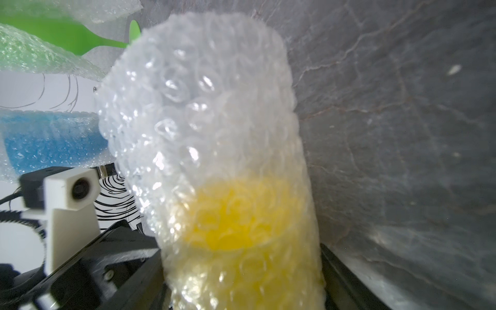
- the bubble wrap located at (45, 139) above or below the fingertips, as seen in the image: above
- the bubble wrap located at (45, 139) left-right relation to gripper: left
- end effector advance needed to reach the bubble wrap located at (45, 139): 146 mm
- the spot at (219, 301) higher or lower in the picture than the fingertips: lower
